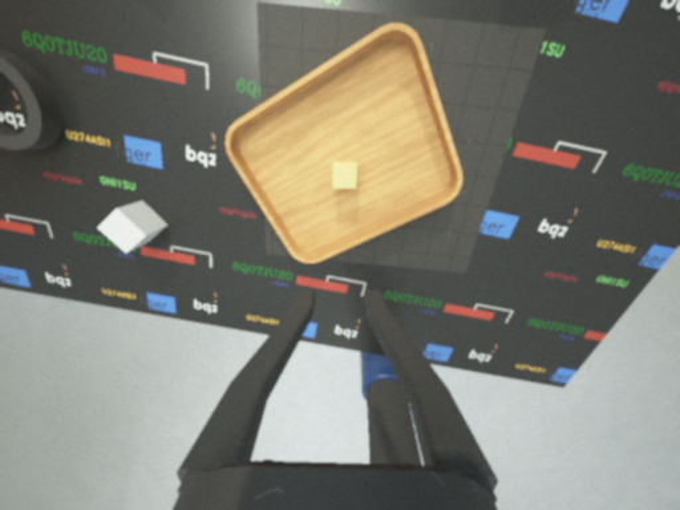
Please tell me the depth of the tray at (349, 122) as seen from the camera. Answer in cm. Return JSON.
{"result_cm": 31.3}

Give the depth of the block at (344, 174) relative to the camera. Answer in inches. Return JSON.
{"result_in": 12.2}

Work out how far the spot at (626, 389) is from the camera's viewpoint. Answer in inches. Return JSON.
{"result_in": 65.8}

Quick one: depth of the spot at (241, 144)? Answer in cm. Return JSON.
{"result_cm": 32.9}

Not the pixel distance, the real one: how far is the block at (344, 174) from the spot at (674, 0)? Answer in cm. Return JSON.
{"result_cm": 36.8}

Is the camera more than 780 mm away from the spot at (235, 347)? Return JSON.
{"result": true}

